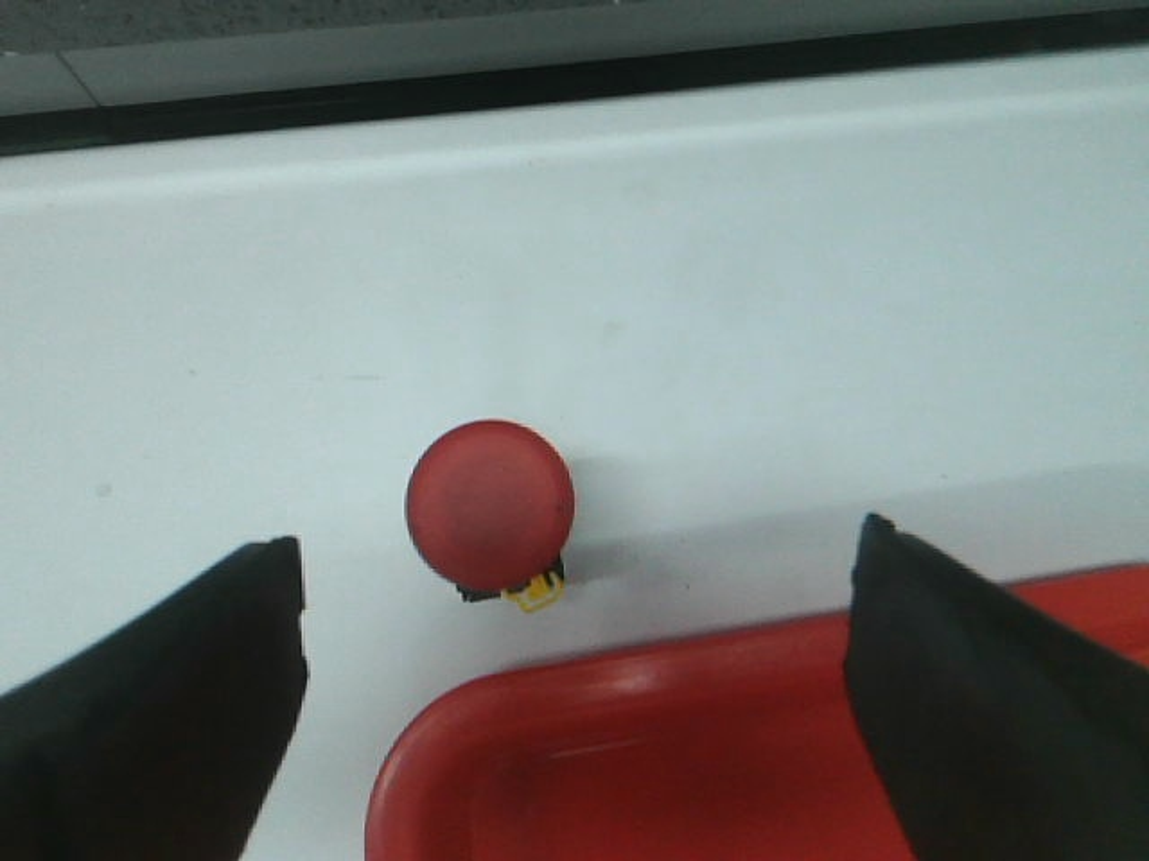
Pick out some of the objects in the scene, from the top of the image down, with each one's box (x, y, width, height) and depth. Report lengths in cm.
- red round object: [406, 420, 168, 172]; 20.4 cm
- red tray: [366, 565, 783, 296]; 25.8 cm

